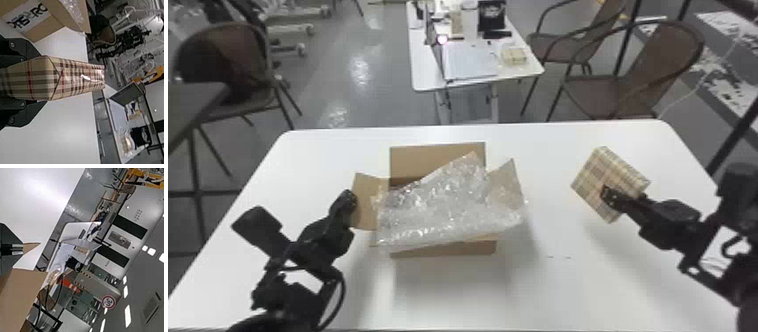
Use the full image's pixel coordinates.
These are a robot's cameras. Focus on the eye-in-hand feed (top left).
Which is nearest the camera out of the surface at (128, 78) and the surface at (40, 143)? -> The surface at (40, 143).
Camera-to-surface at (111, 82) range? Round it. Write numbers in words. -> Four hundred centimetres.
Say the depth of the surface at (142, 38). Round it. Write numbers in words. -> Three hundred seven centimetres.
Depth of the surface at (17, 9) from the viewer? Round it. Write numbers in words. -> Thirty-one centimetres.
Can you tell if the surface at (106, 154) is more than 98 centimetres away from the camera? Answer yes or no. -> Yes.
How far are the surface at (106, 154) and the surface at (17, 9) from each other? Round it. Write numbers in words. -> Two hundred forty-six centimetres.
